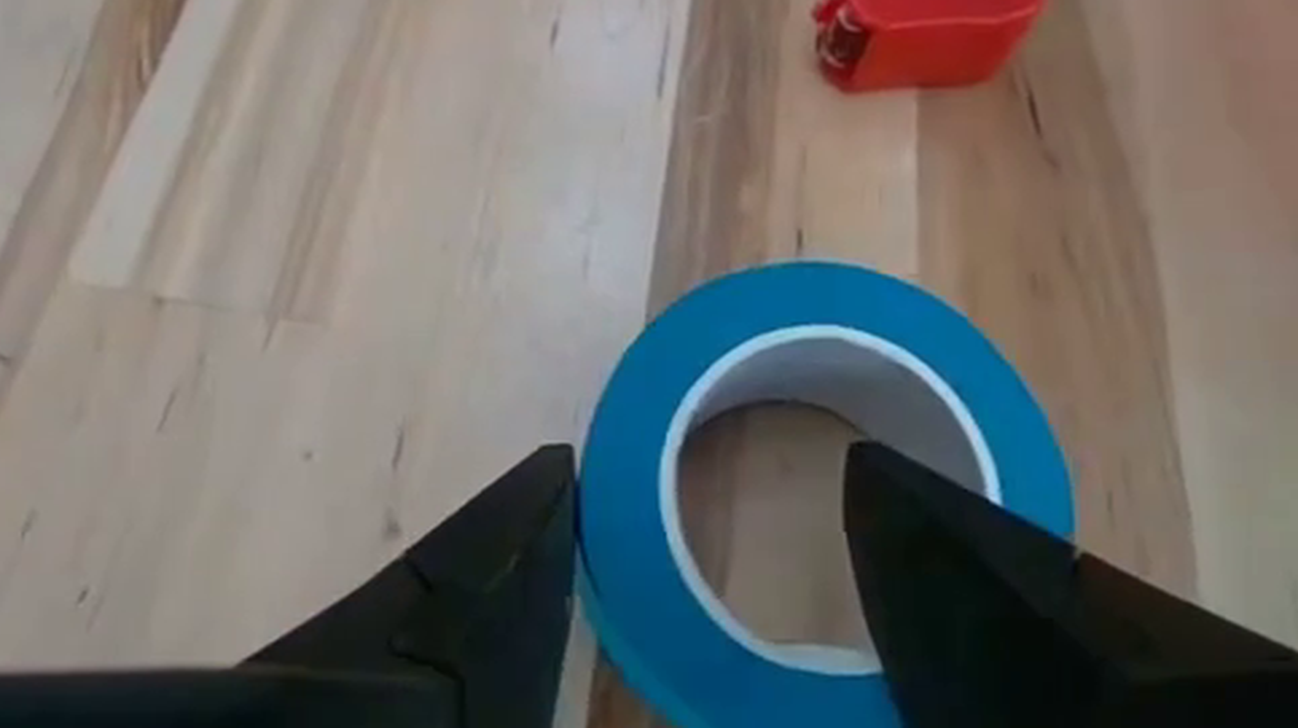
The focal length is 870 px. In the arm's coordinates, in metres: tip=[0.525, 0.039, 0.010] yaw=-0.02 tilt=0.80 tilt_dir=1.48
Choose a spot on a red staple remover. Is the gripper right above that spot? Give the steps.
Red staple remover: pixel (928, 9)
Going straight down, the gripper lands at: (715, 495)
Gap right in the picture ≈ 0.035 m
Gap up in the picture ≈ 0.075 m
Picture right, in the arm's axes = (cos(yaw), sin(yaw)) = (cos(-0.02), sin(-0.02)) = (1.000, -0.020)
Picture up, in the arm's axes = (-sin(yaw), cos(yaw)) = (0.020, 1.000)
Move = gap right × picture right + gap up × picture up = 0.035 × (1.000, -0.020) + 0.075 × (0.020, 1.000) = (0.037, 0.074) m
Target = tip + move = (0.525, 0.039) + (0.037, 0.074) = (0.562, 0.113) m
Distance to move = √(0.037² + 0.074²) = 0.083 m
Lined up (within 0.02 m)? 0.083 ≥ 0.02, so no
